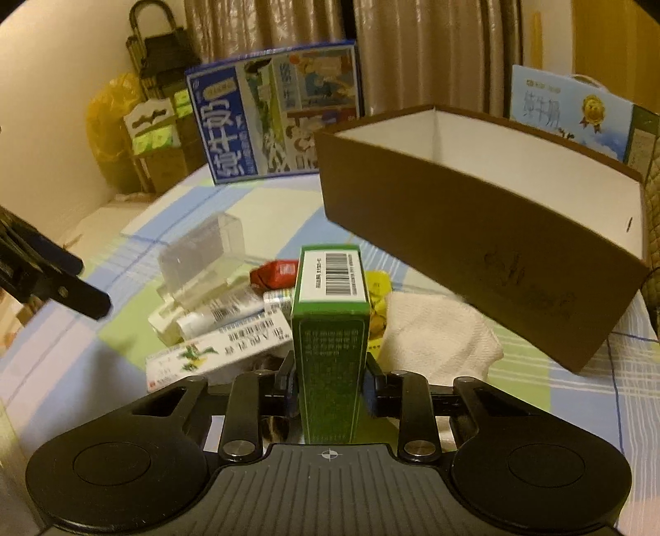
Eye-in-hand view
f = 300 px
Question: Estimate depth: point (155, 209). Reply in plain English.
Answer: It's roughly 50.4 centimeters from the lens.

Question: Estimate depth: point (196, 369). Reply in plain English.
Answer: It's roughly 21.2 centimeters from the lens.

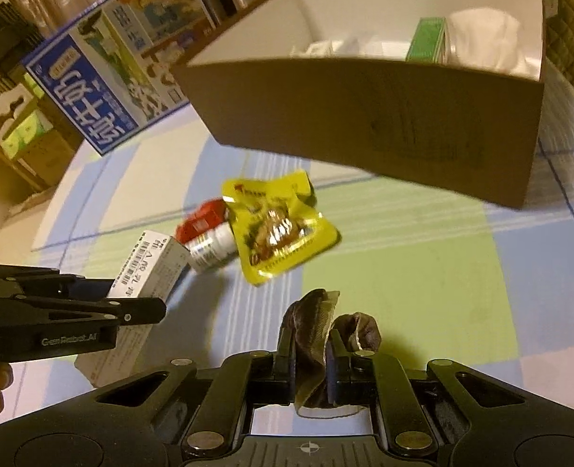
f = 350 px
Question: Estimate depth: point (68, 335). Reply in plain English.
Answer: It's roughly 15.6 centimeters from the lens.

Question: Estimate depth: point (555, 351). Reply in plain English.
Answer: It's roughly 16.7 centimeters from the lens.

